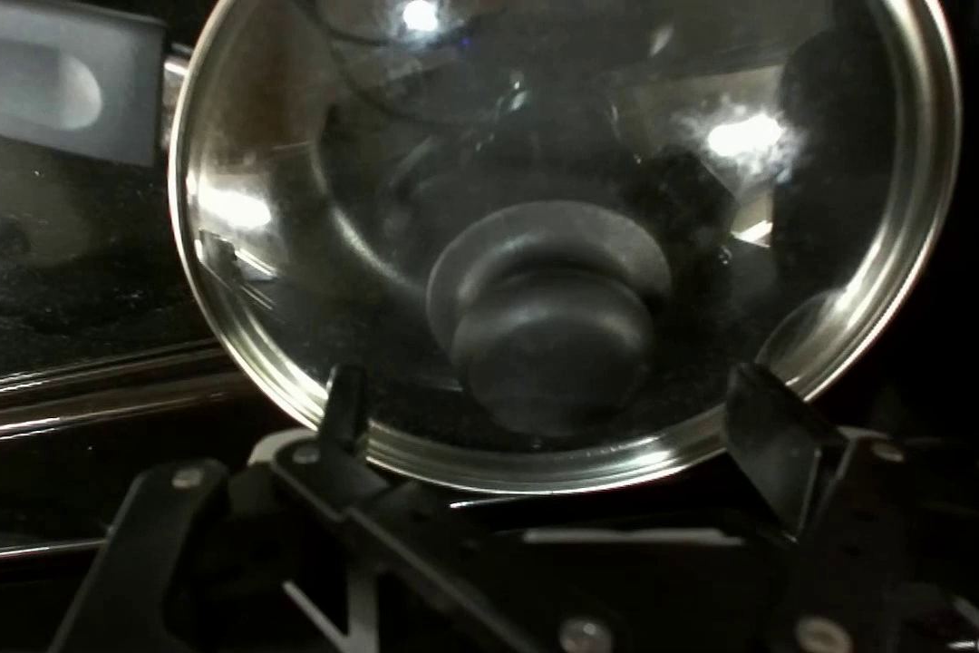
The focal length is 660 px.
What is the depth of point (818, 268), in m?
0.184
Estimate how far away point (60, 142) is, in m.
0.173
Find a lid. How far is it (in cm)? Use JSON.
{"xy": [581, 228], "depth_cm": 13.8}
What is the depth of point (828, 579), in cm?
7.9
